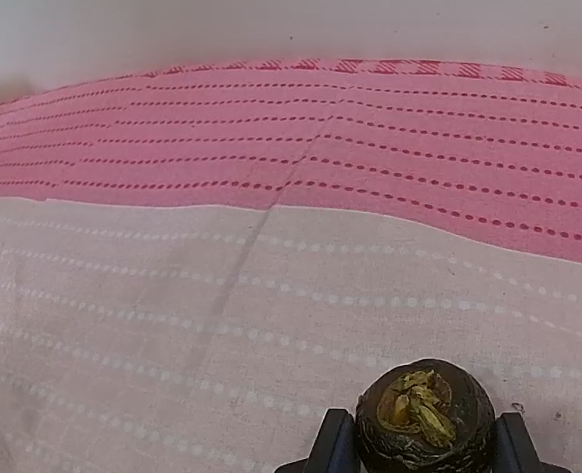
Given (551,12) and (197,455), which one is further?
(551,12)

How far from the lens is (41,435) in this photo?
0.141m

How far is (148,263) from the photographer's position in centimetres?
19.1

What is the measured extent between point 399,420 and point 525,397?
1.72 inches

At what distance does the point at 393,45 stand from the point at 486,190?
5.70 inches

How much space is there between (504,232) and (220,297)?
106 millimetres

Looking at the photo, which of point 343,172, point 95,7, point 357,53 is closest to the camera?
point 343,172

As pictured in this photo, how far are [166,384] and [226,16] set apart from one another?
256 mm

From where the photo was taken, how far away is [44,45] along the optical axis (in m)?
0.373

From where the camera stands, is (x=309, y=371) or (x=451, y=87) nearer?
(x=309, y=371)

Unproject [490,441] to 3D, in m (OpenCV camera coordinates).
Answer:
(0.045, 0.048, 0.098)

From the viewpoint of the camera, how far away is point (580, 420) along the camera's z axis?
0.109 metres

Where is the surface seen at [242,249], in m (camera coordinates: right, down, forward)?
(-0.019, 0.005, 0.185)

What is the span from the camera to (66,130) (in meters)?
0.314

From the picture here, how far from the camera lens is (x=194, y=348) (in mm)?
155

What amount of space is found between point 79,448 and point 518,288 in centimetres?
15.5

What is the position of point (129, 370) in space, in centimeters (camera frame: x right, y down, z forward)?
(-5.7, 4.3, 15.4)

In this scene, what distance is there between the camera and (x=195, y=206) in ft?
0.696

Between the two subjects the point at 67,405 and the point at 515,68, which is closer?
the point at 67,405

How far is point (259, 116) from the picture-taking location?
26.1cm

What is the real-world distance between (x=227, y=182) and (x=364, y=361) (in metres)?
0.115

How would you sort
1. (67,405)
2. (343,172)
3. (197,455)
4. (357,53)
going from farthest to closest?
(357,53)
(343,172)
(67,405)
(197,455)

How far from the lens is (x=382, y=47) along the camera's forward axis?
290 millimetres
